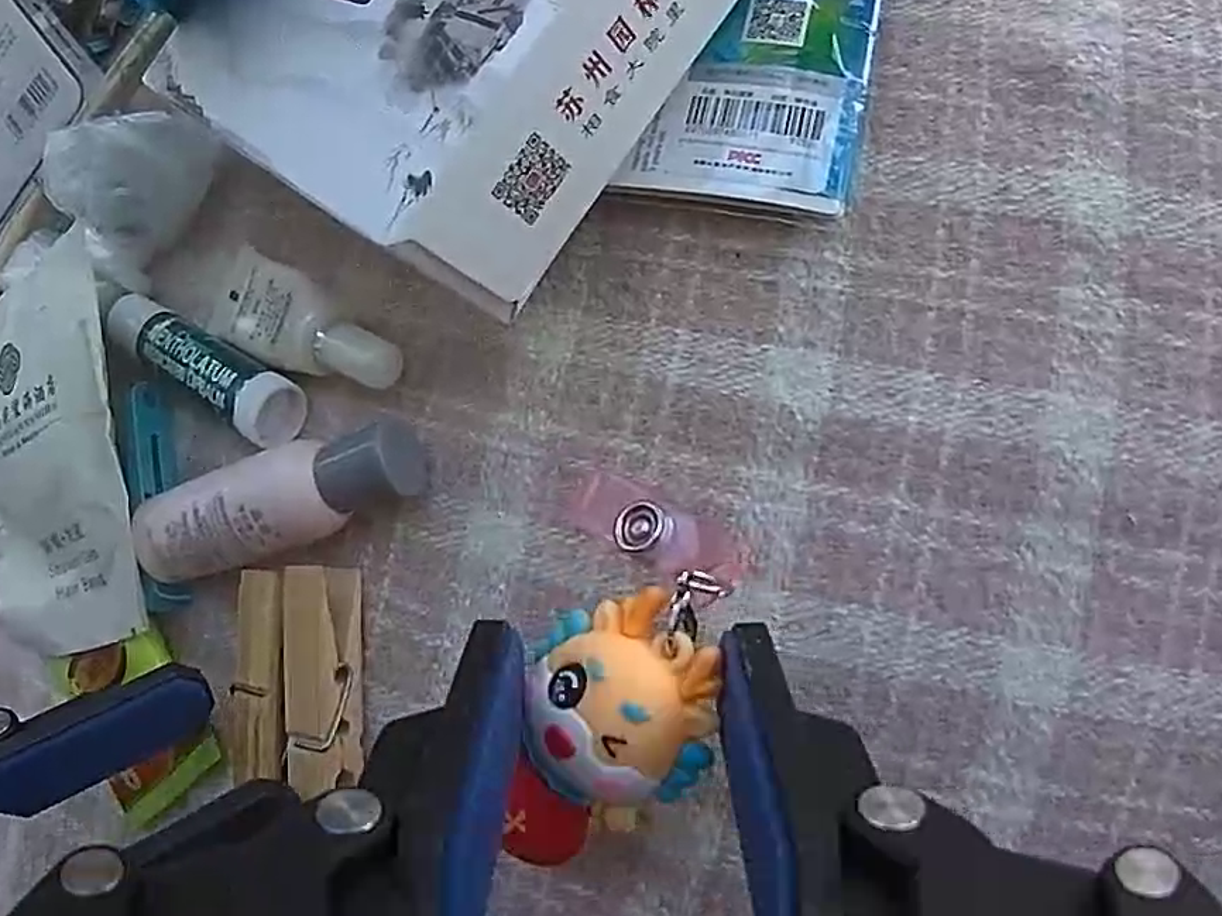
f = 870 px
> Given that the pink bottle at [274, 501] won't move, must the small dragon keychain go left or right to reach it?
left
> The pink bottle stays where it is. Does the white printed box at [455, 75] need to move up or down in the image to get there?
down
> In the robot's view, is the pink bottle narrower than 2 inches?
yep
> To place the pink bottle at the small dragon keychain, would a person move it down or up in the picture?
down
